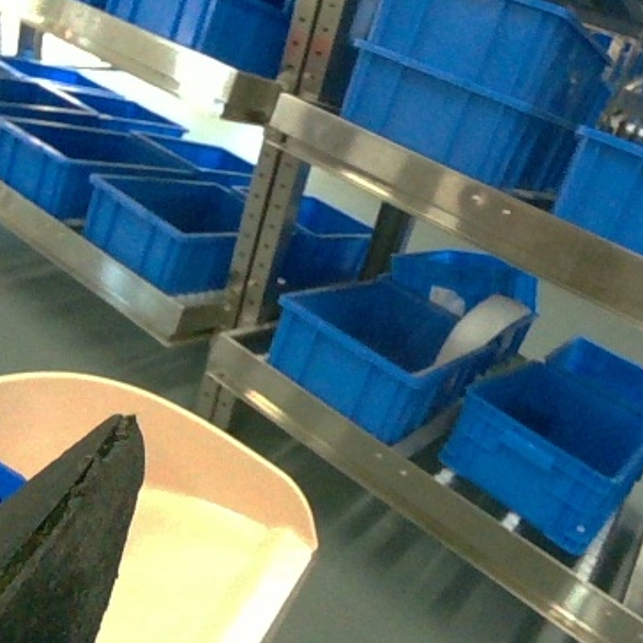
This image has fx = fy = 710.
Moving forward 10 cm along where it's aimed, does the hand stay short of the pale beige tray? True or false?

True

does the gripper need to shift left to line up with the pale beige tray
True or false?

True

